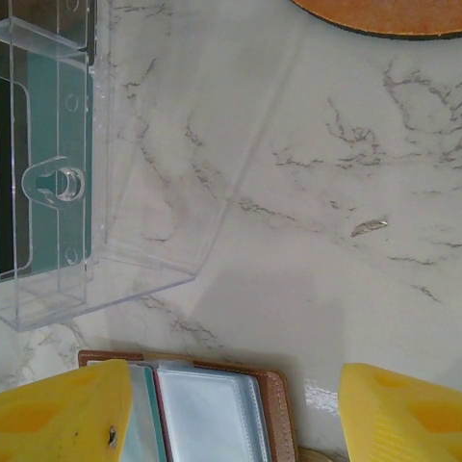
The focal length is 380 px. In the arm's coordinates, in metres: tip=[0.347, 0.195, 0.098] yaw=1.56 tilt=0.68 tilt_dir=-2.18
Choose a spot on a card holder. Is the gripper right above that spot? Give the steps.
Card holder: pixel (214, 409)
Where the gripper would land: (345, 306)
Error right in the image ≈ -0.063 m
Error up in the image ≈ -0.061 m
Image right, in the arm's axes = (cos(yaw), sin(yaw)) = (cos(1.56), sin(1.56)) = (0.011, 1.000)
Image up, in the arm's axes = (-sin(yaw), cos(yaw)) = (-1.000, 0.011)
Move = error right × image right + error up × image up = -0.063 × (0.011, 1.000) + (-0.061) × (-1.000, 0.011) = (0.060, -0.064) m
Target = tip + move = (0.347, 0.195) + (0.060, -0.064) = (0.407, 0.131) m
Length of the move = √(0.060² + (-0.064)²) = 0.088 m
Lined up (within 0.02 m)? 0.088 ≥ 0.02, so no
